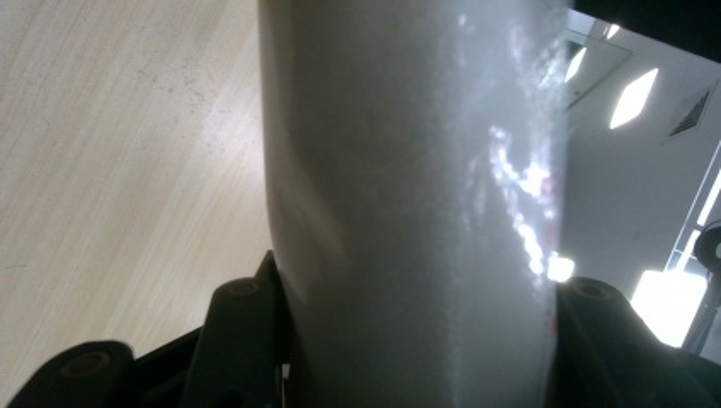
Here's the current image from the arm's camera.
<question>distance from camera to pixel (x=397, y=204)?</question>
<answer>58 mm</answer>
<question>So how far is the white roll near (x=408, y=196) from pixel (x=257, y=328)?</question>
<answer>35 mm</answer>
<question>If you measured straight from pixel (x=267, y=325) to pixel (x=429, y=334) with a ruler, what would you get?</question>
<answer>28 mm</answer>
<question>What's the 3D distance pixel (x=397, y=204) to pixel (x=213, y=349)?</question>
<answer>38 mm</answer>
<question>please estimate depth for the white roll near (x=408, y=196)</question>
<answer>58 mm</answer>
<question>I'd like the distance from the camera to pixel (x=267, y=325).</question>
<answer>66 mm</answer>
